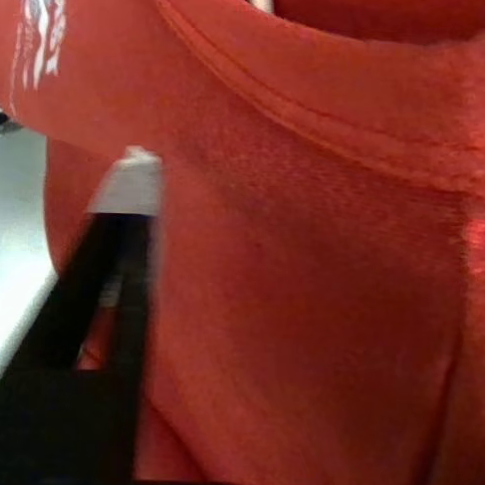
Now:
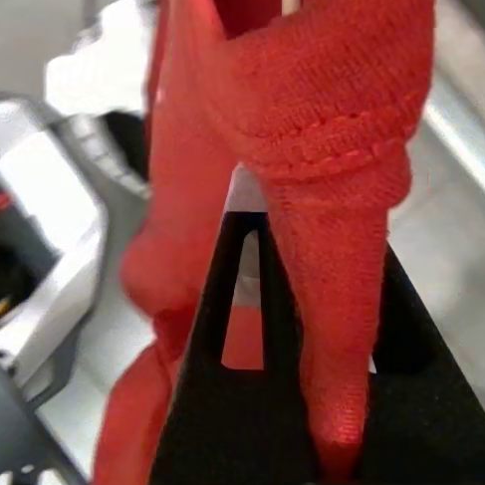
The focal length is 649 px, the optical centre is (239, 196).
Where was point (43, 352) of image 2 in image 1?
out of view
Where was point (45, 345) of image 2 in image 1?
out of view
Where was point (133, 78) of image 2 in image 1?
out of view
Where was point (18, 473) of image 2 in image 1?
out of view
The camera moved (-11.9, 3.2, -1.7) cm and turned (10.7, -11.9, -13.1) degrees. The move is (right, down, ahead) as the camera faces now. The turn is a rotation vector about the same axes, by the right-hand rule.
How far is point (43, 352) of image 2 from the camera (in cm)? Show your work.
Same point in image 1: out of view, so can't triangulate
Estimated depth ≈ 102.3 cm
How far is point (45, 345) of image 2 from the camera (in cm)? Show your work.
Same point in image 1: out of view, so can't triangulate
Estimated depth ≈ 102.2 cm
